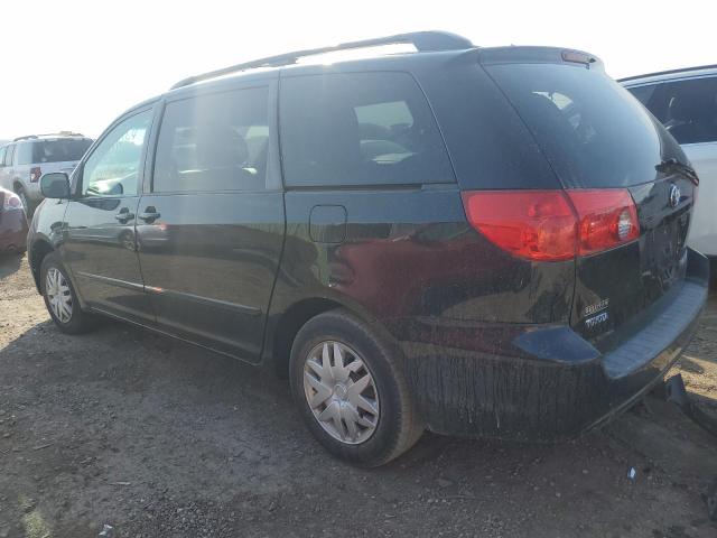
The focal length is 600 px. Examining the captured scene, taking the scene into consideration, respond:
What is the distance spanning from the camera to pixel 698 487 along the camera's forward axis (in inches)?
97.7

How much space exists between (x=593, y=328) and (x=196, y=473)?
1862 millimetres

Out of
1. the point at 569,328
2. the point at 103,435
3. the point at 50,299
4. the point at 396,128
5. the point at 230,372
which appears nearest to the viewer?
the point at 569,328

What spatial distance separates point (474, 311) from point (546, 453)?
1.03 m

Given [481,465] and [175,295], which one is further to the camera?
[175,295]

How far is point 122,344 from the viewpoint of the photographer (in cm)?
458

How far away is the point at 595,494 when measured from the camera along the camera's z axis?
246 cm

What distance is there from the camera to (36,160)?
13203mm

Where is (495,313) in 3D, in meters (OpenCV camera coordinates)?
(0.48, 0.16, 2.12)

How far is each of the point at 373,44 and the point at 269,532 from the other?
2.16 metres

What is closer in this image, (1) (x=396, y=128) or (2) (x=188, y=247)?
(1) (x=396, y=128)

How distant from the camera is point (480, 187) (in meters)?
2.14

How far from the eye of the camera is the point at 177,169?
3451 millimetres

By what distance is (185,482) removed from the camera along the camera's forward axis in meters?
2.72

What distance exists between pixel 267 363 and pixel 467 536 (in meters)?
1.27

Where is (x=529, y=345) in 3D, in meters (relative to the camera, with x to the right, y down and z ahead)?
(0.59, 0.26, 2.07)

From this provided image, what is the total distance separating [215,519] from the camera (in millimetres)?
2453

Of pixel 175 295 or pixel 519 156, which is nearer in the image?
pixel 519 156

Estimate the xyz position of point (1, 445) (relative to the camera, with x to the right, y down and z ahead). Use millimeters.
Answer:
(-1855, 917, 3131)

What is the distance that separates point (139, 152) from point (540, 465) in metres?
2.91

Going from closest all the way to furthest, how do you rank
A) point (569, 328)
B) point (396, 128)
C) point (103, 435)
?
point (569, 328) < point (396, 128) < point (103, 435)

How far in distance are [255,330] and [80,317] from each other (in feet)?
7.90

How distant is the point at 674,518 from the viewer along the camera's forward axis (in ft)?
7.55
